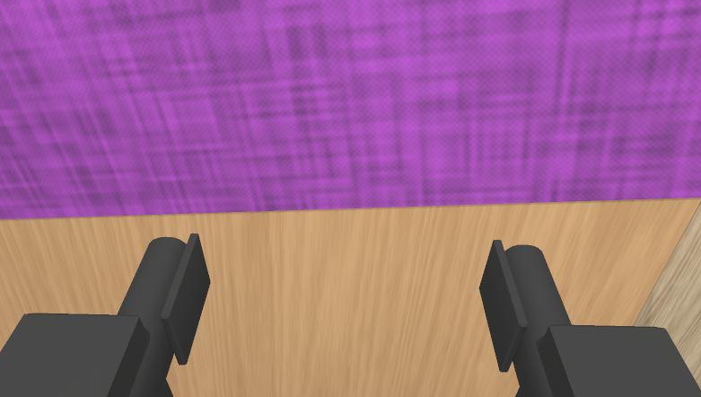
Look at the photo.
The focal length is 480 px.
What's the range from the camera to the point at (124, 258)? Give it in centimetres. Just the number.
22.8
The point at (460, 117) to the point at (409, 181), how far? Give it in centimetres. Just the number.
3.2
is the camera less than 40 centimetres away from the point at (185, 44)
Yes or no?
yes
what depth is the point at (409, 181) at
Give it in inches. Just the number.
7.3
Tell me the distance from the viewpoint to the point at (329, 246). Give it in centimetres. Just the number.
20.8
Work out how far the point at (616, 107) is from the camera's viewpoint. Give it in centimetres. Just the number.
16.0
